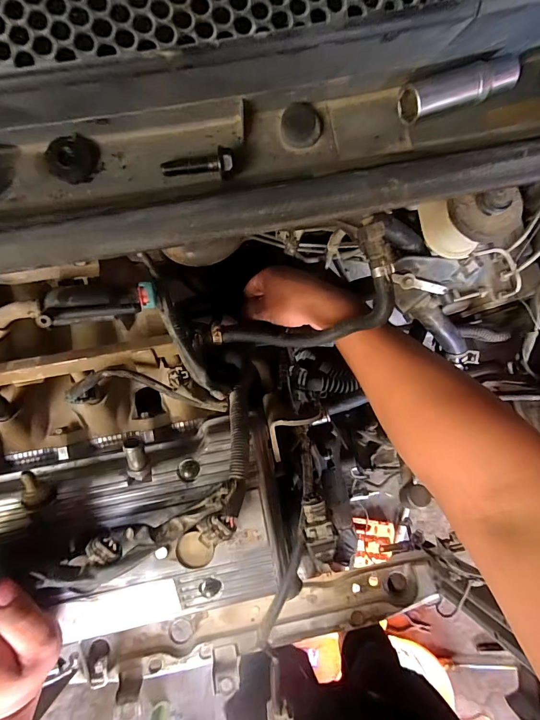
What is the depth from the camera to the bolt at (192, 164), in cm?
15.9
